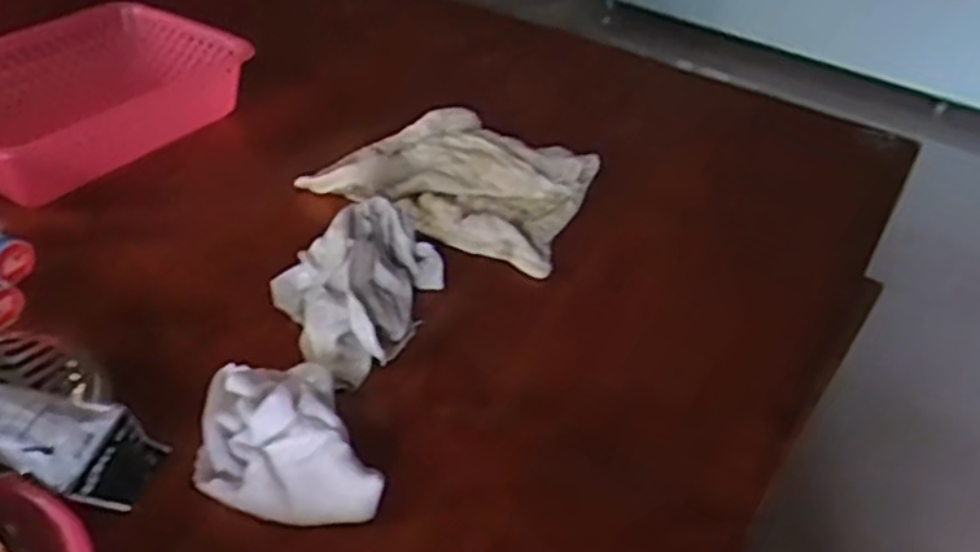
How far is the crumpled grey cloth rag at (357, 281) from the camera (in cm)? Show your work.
Edge pixels: (305, 361), (426, 241)
True size ≈ 13.3 cm
Size in the image = √((426 - 305)² + (361 - 241)²) = 170 px
Focal length ≈ 850 px
Distance = focal length × true size / size in the image = 850 × 13.3 / 170 = 66.5 cm
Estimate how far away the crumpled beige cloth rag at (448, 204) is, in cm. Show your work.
Edge pixels: (296, 178), (550, 273)
True size ≈ 26.7 cm
Size in the image = √((550 - 296)² + (273 - 178)²) = 271 px
Distance = focal length × true size / size in the image = 850 × 26.7 / 271 = 83.7 cm
